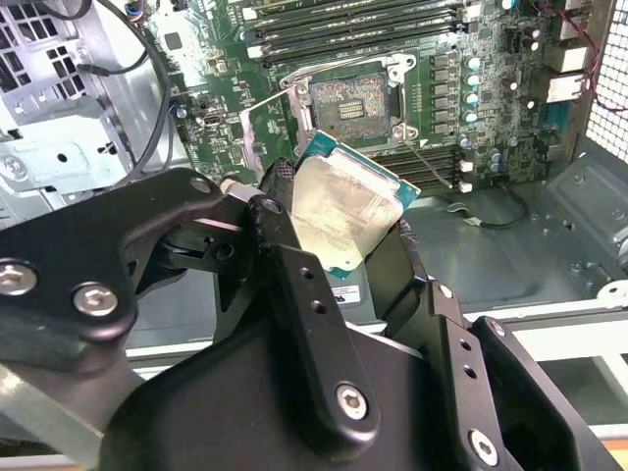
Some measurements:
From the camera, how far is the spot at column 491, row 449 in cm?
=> around 6.7 centimetres
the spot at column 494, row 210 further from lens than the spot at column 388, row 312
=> yes
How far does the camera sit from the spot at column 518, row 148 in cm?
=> around 32.3 centimetres
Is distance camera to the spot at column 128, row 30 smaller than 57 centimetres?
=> yes
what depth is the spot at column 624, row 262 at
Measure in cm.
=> around 21.8 centimetres
